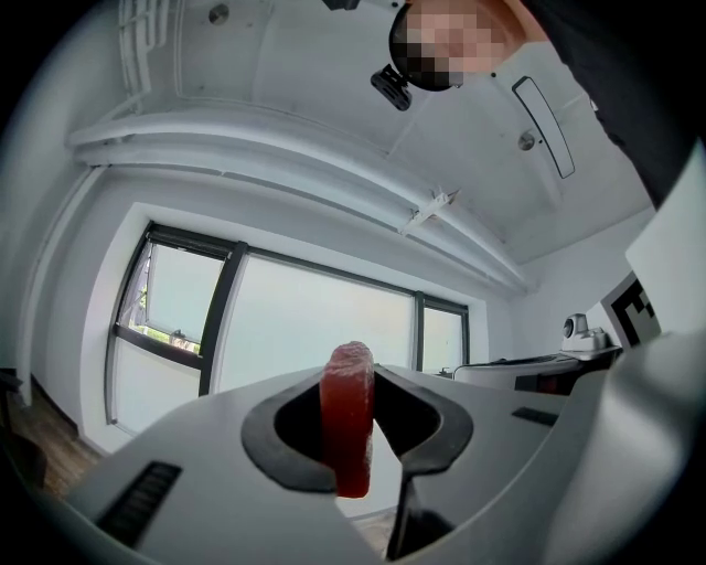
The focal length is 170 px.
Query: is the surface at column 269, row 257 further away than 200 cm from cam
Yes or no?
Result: no
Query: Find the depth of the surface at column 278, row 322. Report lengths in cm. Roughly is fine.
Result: roughly 111 cm
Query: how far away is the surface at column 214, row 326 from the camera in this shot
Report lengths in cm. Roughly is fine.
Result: roughly 85 cm
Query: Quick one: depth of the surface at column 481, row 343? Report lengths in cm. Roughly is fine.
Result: roughly 162 cm
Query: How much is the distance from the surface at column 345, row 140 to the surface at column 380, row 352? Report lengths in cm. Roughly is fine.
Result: roughly 188 cm
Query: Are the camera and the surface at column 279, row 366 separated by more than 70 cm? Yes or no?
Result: yes
